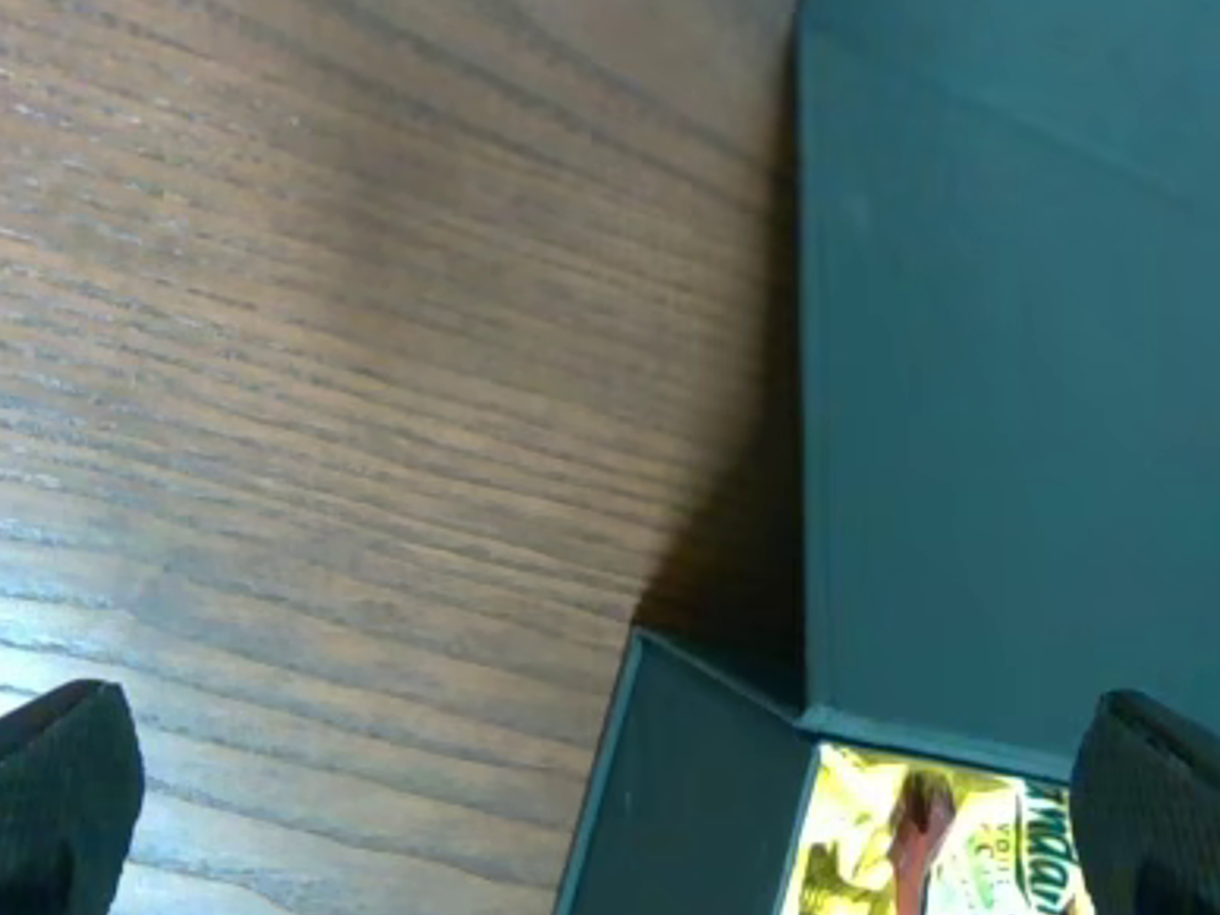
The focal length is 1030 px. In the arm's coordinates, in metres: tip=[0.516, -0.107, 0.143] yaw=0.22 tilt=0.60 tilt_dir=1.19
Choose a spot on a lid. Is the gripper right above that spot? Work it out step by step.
Lid: pixel (1105, 501)
Where the gripper would land: (355, 538)
Offset right in the picture ≈ 0.162 m
Offset up in the picture ≈ 0.010 m
Picture right, in the arm's axes = (cos(yaw), sin(yaw)) = (cos(0.22), sin(0.22)) = (0.976, 0.218)
Picture up, in the arm's axes = (-sin(yaw), cos(yaw)) = (-0.218, 0.976)
Move = offset right · picture right + offset up · picture up = 0.162 · (0.976, 0.218) + 0.010 · (-0.218, 0.976) = (0.156, 0.045) m
New position = tip + move = (0.516, -0.107) + (0.156, 0.045) = (0.672, -0.062) m
Length of the move = √(0.156² + 0.045²) = 0.162 m
Lined up (within 0.02 m)? 0.162 ≥ 0.02, so no
